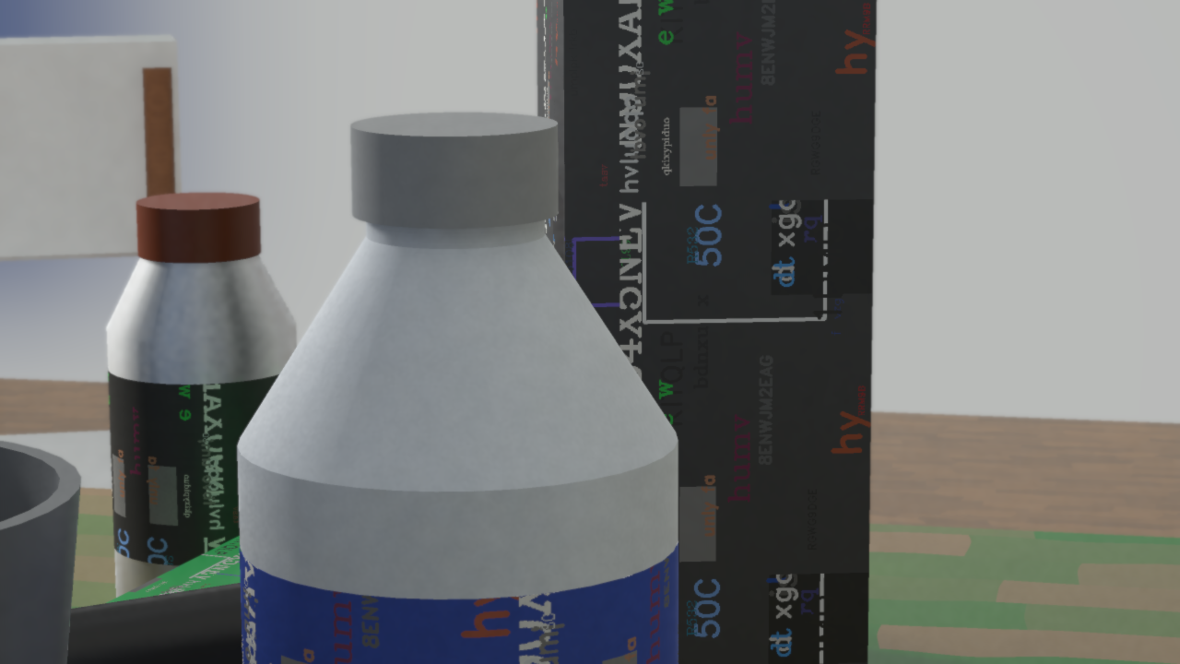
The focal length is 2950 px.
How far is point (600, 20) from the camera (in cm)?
57.0
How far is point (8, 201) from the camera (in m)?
2.849
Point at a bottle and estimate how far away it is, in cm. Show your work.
Pixel: (458, 433)
Opposite edges: (271, 387), (645, 387)
Span in pixels = 645 - 271 = 374 px
Actual span ≈ 5.4 cm
Distance from the camera = focal length × actual span / span in pixels = 2950 × 5.4 / 374 = 42.6 cm
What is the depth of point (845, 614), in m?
0.596
